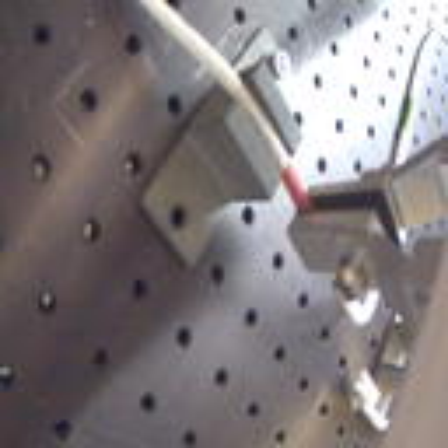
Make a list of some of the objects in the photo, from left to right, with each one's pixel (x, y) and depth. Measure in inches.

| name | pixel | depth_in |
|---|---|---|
| gray metal bracket | [222, 159] | 5.3 |
| metal screw | [281, 64] | 6.3 |

